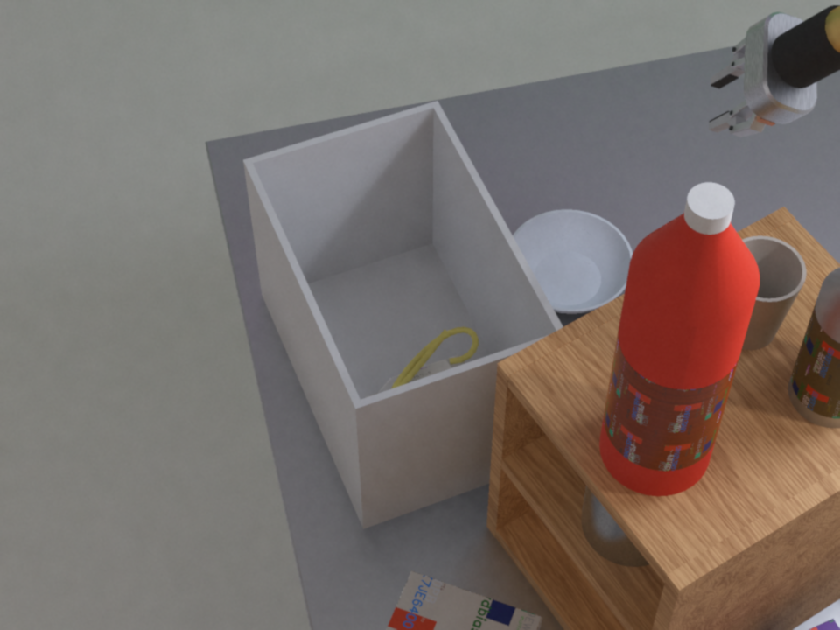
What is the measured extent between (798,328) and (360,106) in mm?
1492

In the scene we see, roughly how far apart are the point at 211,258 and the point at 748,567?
56.58 inches

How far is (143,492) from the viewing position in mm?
2335

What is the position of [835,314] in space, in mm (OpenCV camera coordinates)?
(306, 0, 1211)

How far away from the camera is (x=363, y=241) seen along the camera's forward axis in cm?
172.5

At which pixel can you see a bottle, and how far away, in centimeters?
[678, 346], 111.0 centimeters

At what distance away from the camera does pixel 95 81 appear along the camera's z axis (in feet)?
9.15

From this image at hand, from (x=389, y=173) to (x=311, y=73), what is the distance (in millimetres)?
1187

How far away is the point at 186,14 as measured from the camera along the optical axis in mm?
2880

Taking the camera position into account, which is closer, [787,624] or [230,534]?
[787,624]

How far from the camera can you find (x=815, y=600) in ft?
4.89

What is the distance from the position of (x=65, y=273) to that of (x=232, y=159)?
2.602 feet

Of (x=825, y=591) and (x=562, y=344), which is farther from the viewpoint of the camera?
(x=825, y=591)

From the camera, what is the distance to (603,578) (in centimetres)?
138.7

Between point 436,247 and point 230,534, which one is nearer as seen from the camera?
point 436,247

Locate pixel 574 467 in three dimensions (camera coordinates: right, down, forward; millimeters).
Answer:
(123, 121, 1307)

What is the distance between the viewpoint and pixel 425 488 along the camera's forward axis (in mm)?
1567

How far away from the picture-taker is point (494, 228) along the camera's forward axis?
153.0cm
